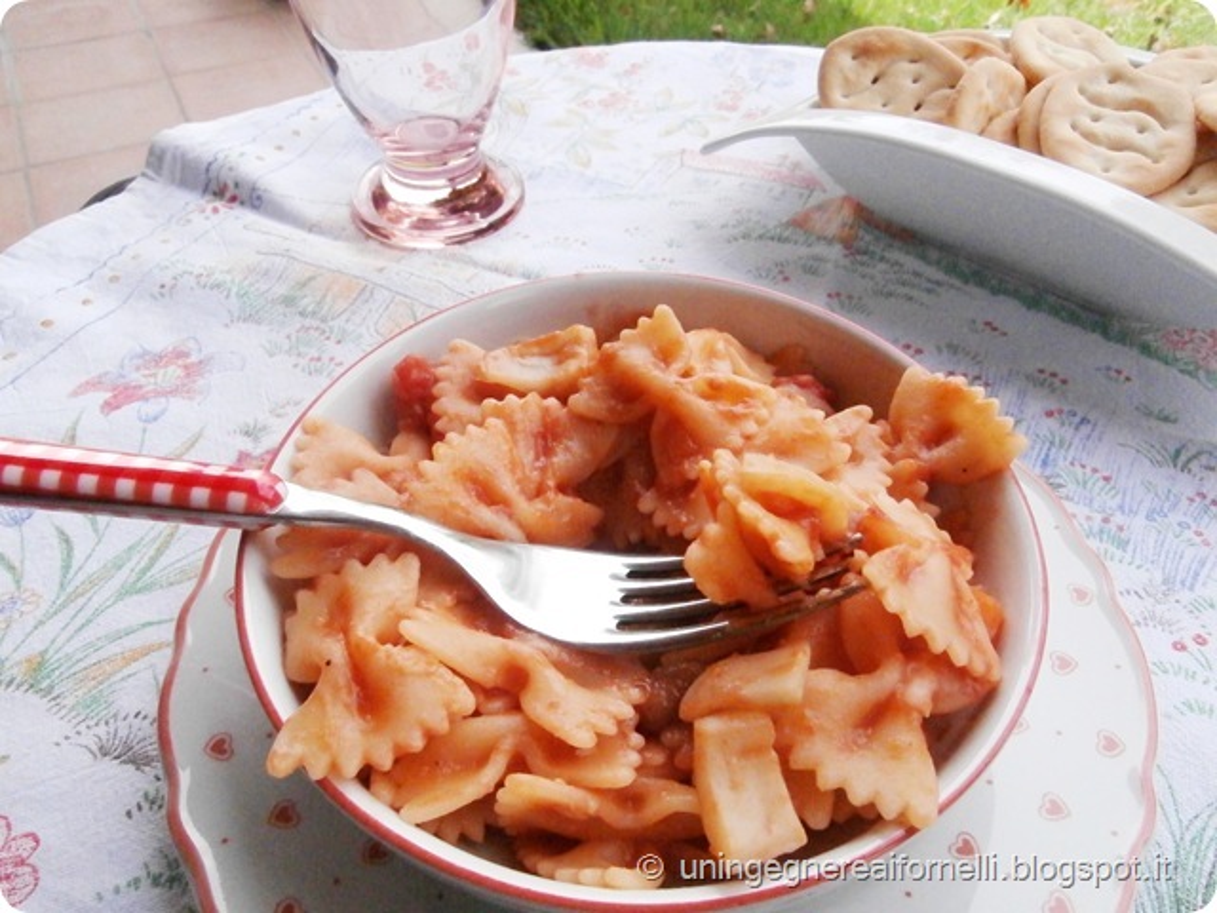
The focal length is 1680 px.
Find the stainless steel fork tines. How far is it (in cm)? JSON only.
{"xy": [708, 619], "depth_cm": 34.7}
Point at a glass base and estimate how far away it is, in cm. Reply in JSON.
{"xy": [438, 208], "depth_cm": 51.6}
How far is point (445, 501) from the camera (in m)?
0.358
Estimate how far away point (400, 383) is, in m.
0.386
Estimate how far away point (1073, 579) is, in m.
0.391
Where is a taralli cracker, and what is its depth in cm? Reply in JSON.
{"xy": [1120, 126], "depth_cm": 48.4}
